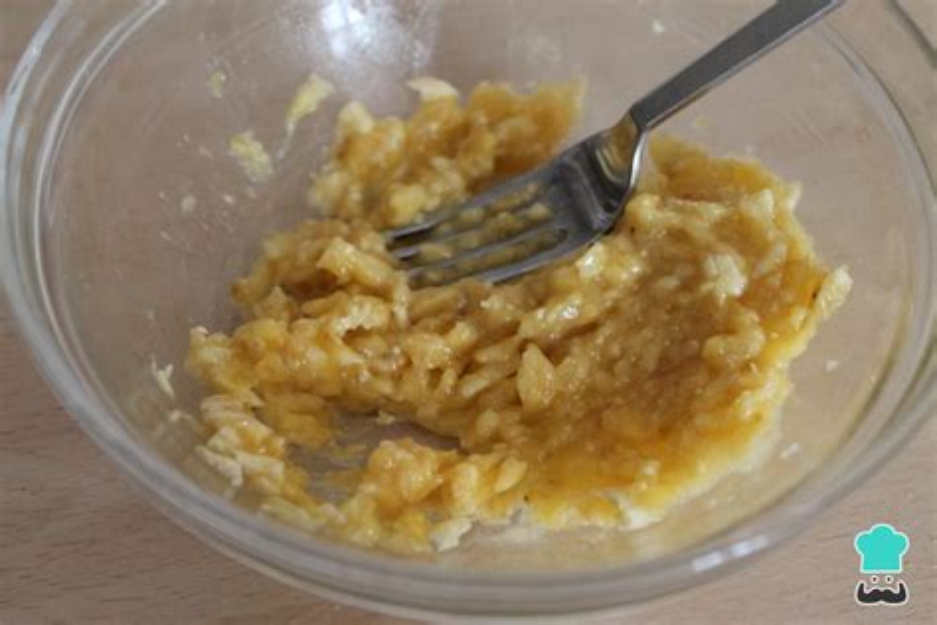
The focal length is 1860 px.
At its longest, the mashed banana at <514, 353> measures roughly fifteen centimetres.
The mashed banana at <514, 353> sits forty-three centimetres from the camera.
